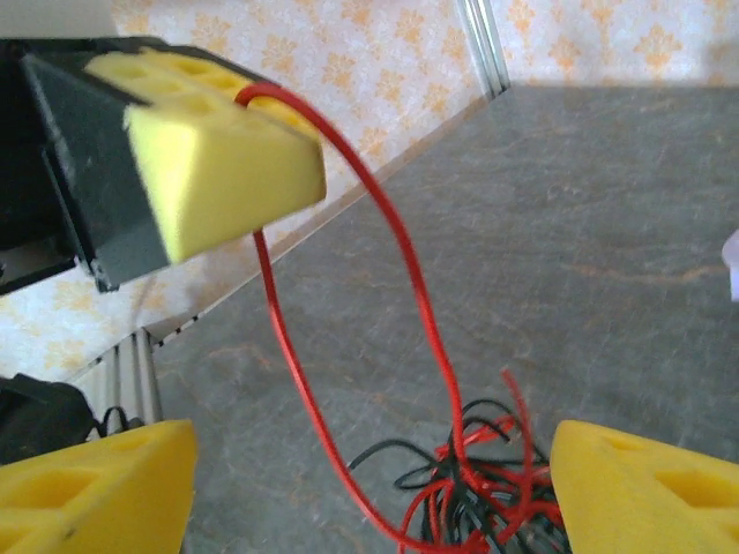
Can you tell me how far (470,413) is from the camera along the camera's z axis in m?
0.33

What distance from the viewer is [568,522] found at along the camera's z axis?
0.09m

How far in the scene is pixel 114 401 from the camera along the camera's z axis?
559 millimetres

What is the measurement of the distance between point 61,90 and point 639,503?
0.14 m

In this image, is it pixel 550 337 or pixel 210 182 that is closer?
pixel 210 182

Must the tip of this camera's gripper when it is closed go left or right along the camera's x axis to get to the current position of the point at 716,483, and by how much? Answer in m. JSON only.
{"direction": "right", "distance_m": 0.052}

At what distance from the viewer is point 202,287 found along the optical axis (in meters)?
0.71

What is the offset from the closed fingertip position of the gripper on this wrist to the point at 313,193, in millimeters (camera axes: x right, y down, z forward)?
(-14, -54, 11)

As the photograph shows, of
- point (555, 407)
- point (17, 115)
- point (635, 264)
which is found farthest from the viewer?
point (635, 264)

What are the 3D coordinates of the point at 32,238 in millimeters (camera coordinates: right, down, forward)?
(-100, -10, 130)

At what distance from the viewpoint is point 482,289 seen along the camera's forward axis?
42.6 cm

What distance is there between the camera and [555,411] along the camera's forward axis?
11.98 inches

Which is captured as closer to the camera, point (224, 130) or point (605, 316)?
point (224, 130)

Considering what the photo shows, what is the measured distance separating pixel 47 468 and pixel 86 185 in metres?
0.07

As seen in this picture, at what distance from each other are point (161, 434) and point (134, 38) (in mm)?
115

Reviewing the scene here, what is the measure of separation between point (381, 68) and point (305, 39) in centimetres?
13.2

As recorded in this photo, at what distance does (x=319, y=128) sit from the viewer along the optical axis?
0.364 ft

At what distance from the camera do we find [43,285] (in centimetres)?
60.5

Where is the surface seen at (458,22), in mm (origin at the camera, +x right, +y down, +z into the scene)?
(143, -423, 755)

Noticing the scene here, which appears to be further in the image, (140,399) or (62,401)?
(140,399)

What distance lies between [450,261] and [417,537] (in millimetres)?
270

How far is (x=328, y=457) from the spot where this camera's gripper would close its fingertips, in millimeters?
289

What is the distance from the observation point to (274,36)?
0.63m

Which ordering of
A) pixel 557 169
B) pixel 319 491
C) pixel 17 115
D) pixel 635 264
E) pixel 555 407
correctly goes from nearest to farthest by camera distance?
pixel 17 115
pixel 555 407
pixel 319 491
pixel 635 264
pixel 557 169

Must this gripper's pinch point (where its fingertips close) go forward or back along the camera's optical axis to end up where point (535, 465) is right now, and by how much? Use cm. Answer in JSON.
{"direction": "forward", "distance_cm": 18.8}

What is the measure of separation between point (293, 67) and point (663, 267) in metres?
0.55

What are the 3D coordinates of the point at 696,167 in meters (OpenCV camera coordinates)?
(0.304, -0.099, 0.421)
